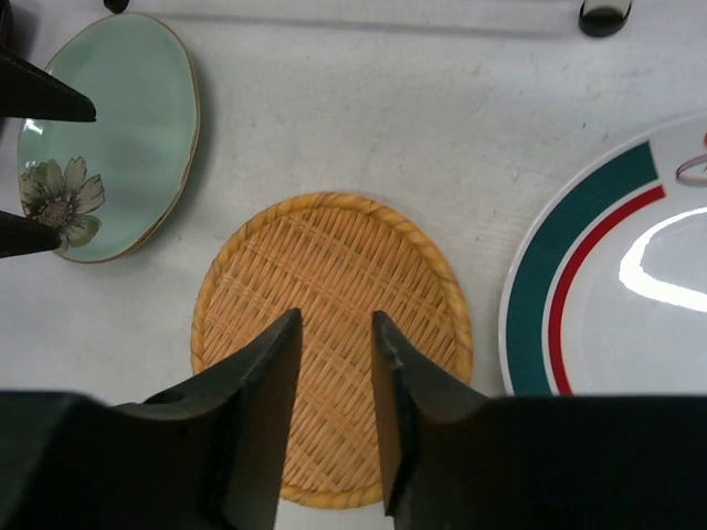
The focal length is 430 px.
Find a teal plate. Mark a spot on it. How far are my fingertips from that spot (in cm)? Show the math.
Where the fingertips would meet: at (335, 319), depth ~ 14.9 cm
Teal plate: at (102, 181), depth ~ 35.4 cm
Forward = object depth - fingertip depth = 35.4 - 14.9 = 20.5 cm
Right of the fingertips ~ -20.1 cm
Down from the fingertips ~ -9.1 cm
Total distance = sqrt(forward**2 + right**2 + down**2) = sqrt(20.5**2 + (-20.1)**2 + (-9.1)**2) = 30.1 cm
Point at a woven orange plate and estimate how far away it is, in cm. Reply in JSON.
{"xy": [337, 256], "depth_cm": 25.7}
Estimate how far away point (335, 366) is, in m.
0.256
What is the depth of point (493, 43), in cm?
24.6
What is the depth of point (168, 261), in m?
0.325
